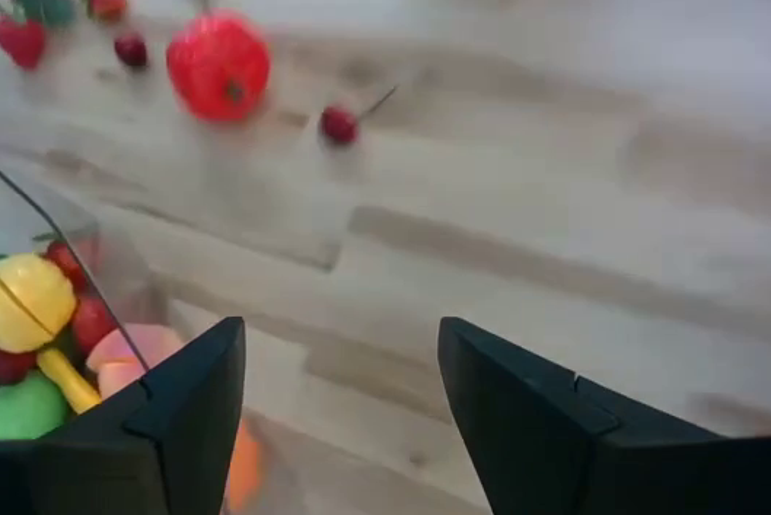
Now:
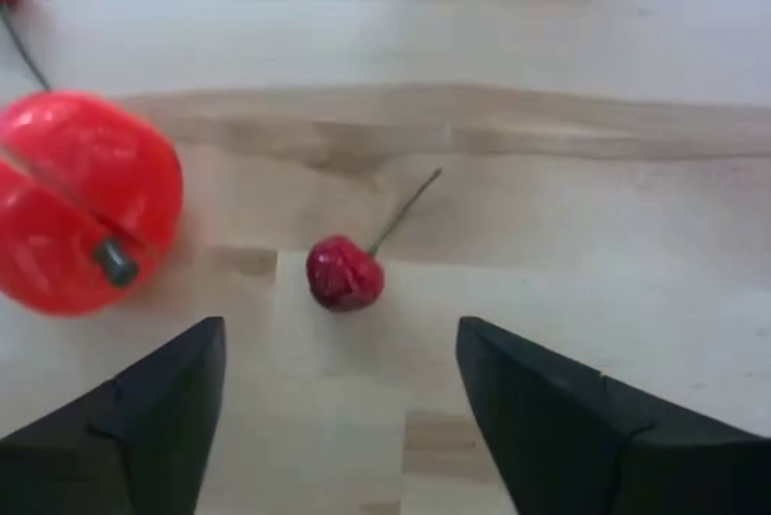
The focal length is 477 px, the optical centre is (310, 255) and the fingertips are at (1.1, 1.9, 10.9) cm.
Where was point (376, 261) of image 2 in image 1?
[358, 123]
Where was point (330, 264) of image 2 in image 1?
[331, 116]
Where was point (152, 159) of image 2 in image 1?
[256, 51]
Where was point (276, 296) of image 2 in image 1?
[303, 136]
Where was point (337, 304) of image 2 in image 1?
[333, 142]
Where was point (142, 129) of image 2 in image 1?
[253, 38]
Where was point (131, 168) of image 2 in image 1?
[247, 53]
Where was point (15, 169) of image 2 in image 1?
[200, 46]
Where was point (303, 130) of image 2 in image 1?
[336, 58]
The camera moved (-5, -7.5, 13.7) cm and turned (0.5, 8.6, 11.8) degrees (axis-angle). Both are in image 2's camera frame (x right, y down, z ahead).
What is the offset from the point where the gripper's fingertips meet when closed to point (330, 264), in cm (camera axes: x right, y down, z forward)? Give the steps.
Same point in image 1: (331, 116)
Lens distortion: small
Without the rotation = (331, 116) rotated by (-0.5, -8.6, -11.8) degrees = (231, 125)
Shift in y = 125 - 264 = -139 px
Pixels from centre = 125 - 255 = -130 px
Depth = (focal length × move down - pixels from centre × move ahead) / shift = (477 × (-7.5) - (-130) × 13.7) / (-139) = (-3577.5 - (-1781)) / (-139) = -1796.5 / (-139) = 12.9 cm
Right of the camera = (x - centre x) × depth / focal length = (330 - 310) × 12.9 / 477 = 0.5 cm
Down from the camera = (y - centre y) × depth / focal length = (264 - 255) × 12.9 / 477 = 0.2 cm
Offset = (right, down, depth) - fingertips = (0.5, 0.2, 12.9) - (1.1, 1.9, 10.9) = (-0.6, -1.7, 2.0) cm
Between the fingers? no
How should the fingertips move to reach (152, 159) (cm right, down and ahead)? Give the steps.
Same point in image 1: (256, 51)
Lens distortion: small
Without the rotation = (256, 51) rotated by (-0.5, -8.6, -11.8) degrees = (140, 72)
Shift in y = 72 - 159 = -87 px
Pixels from centre = 72 - 255 = -183 px
Depth = (focal length × move down - pixels from centre × move ahead) / shift = (477 × (-7.5) - (-183) × 13.7) / (-87) = (-3577.5 - (-2507.1)) / (-87) = -1070.4 / (-87) = 12.3 cm
Right of the camera = (x - centre x) × depth / focal length = (152 - 310) × 12.3 / 477 = -4.1 cm
Down from the camera = (y - centre y) × depth / focal length = (159 - 255) × 12.3 / 477 = -2.5 cm
Offset = (right, down, depth) - fingertips = (-4.1, -2.5, 12.3) - (1.1, 1.9, 10.9) = (-5.2, -4.4, 1.4) cm
Between the fingers? no
